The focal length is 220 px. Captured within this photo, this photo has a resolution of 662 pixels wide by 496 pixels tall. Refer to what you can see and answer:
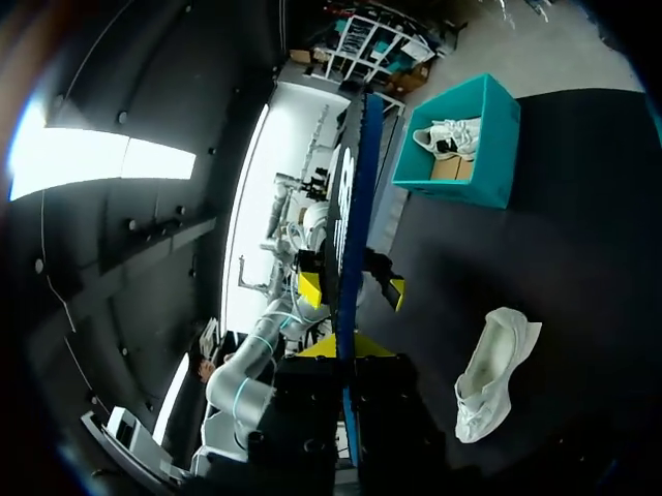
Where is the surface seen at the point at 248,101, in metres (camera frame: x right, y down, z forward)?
(-2.176, -3.369, 3.559)

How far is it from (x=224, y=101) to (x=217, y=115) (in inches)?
14.29

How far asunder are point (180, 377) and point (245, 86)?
18.926 feet

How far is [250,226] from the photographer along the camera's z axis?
450.6cm

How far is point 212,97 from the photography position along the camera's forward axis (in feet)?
8.818

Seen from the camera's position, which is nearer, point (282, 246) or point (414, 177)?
point (414, 177)

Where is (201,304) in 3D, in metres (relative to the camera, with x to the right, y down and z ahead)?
(-3.802, 1.301, 4.628)

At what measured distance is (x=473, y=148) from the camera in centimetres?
44.7

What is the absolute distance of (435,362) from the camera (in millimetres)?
486

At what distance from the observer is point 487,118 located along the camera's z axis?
308 millimetres

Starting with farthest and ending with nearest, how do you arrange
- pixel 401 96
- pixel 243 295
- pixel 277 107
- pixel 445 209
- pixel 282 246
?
1. pixel 243 295
2. pixel 277 107
3. pixel 401 96
4. pixel 282 246
5. pixel 445 209

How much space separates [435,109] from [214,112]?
448.6 centimetres

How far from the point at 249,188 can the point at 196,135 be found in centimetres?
175.7

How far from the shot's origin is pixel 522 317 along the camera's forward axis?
0.255m

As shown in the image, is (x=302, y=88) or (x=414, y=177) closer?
(x=414, y=177)

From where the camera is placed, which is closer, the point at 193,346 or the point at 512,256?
the point at 512,256

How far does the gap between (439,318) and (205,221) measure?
448.6cm

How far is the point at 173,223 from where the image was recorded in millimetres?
2799

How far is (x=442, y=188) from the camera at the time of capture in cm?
47.6

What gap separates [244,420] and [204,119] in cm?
449.2

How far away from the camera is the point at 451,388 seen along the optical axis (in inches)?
15.94

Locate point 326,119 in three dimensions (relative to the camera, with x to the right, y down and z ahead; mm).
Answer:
(-458, -2940, 4067)

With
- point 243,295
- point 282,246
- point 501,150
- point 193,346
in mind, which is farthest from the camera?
point 243,295
